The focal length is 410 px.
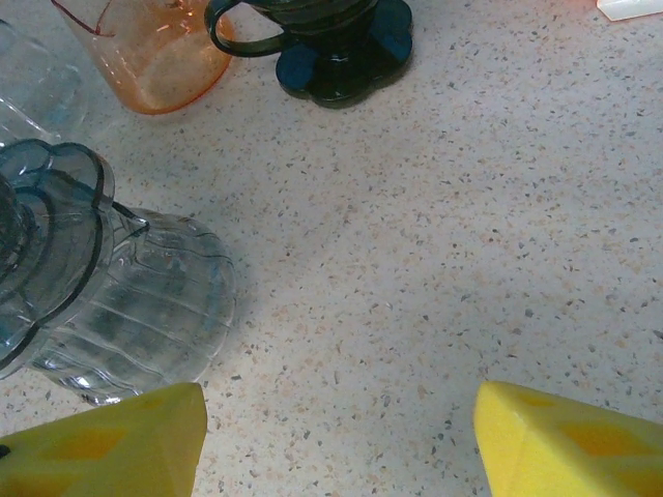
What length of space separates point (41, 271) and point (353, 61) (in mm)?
208

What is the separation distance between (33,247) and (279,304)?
0.117 m

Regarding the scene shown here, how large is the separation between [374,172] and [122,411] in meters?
0.190

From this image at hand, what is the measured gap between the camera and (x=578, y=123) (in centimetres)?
21.4

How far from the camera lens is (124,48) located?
1.059 ft

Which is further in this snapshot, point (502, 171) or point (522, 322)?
point (502, 171)

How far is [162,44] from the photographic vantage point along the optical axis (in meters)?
0.338

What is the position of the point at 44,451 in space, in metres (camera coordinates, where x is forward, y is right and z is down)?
(0.063, -0.046, 0.031)

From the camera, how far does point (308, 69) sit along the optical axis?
267 mm

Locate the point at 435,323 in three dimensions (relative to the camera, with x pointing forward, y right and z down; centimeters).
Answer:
(19.6, 5.0, 3.4)

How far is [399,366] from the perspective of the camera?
0.634 ft

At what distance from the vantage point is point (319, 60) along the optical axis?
0.873ft

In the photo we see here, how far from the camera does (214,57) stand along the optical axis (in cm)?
31.3

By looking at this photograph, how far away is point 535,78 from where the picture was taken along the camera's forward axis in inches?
9.14

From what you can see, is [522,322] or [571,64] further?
[571,64]

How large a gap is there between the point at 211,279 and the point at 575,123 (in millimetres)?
209

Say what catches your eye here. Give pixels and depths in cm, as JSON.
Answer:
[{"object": "translucent orange plastic measuring cup", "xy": [156, 53], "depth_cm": 33.9}, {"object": "glossy dark green dripper", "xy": [332, 42], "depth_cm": 23.7}]

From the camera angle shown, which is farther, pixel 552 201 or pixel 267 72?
pixel 267 72
